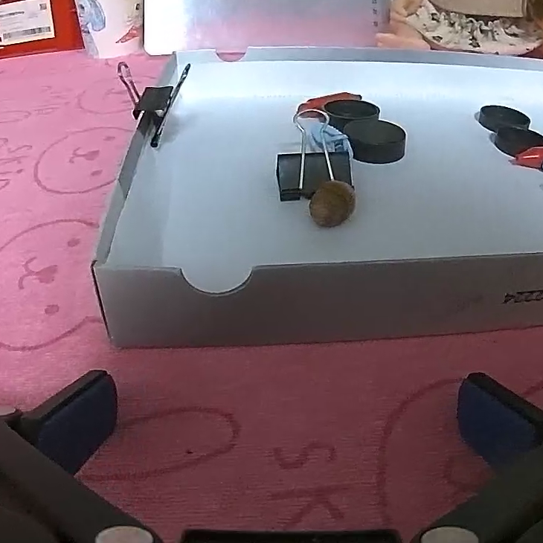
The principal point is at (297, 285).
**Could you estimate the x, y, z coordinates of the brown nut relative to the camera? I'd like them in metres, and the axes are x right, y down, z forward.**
(0.017, -0.016, 0.225)

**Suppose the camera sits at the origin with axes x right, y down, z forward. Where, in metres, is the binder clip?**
(0.010, -0.034, 0.248)

